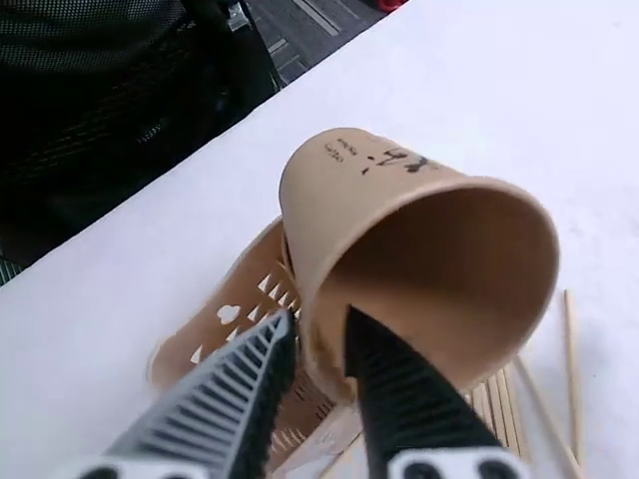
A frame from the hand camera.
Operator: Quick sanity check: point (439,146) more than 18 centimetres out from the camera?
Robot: Yes.
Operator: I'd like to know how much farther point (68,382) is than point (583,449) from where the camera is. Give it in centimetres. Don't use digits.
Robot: Nine centimetres.
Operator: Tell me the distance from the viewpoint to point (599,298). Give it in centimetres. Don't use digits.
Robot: Thirty centimetres.
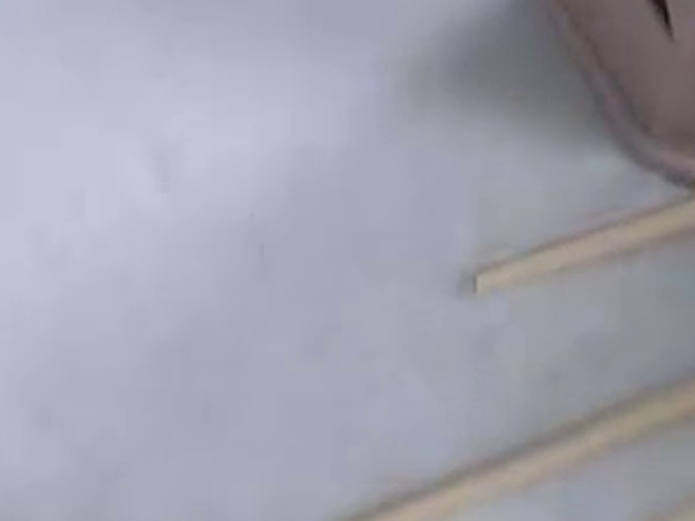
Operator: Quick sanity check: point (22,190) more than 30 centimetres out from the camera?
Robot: No.
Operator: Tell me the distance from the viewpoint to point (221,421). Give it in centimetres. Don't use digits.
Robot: Eighteen centimetres.
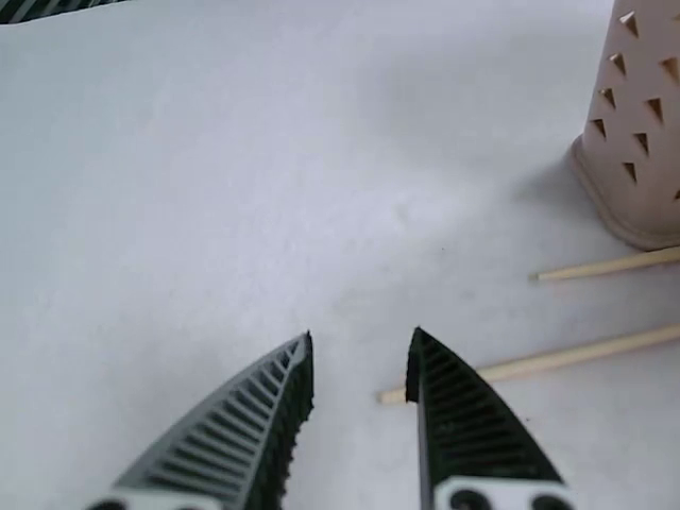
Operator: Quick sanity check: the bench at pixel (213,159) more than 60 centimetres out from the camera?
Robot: No.
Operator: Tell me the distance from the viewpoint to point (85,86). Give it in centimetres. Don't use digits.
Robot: Thirty centimetres.
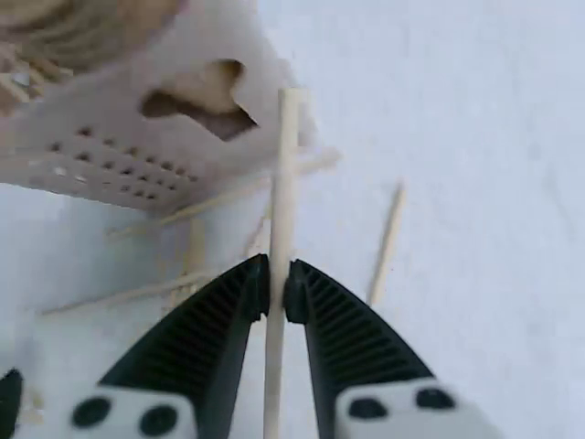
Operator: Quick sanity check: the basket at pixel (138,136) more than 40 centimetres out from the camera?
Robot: No.
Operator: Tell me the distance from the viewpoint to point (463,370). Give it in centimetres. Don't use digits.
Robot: Twenty-five centimetres.
